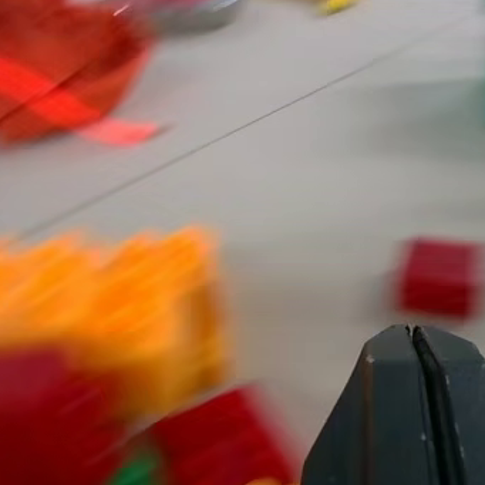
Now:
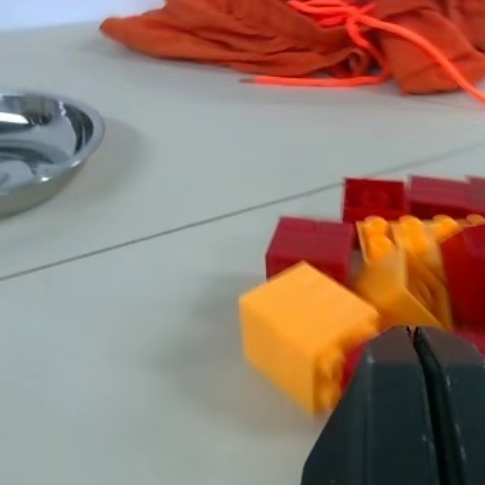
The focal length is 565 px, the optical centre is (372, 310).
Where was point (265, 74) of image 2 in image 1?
out of view
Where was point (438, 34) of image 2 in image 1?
[23, 60]
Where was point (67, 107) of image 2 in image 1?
out of view
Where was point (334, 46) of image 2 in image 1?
out of view
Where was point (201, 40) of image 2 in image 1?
out of view
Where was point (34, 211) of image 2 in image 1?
out of view
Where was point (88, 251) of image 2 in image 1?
out of view
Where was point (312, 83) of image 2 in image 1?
out of view
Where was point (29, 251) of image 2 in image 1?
out of view
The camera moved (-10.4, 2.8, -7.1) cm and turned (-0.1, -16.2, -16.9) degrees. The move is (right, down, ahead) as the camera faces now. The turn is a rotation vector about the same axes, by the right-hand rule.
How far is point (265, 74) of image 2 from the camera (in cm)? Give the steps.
Match in image 1: out of view, so can't triangulate
Estimated depth ≈ 45.0 cm
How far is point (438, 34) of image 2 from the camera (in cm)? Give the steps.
Match in image 1: (23, 60)
Lens distortion: too large to triangulate
Estimated depth ≈ 42.4 cm
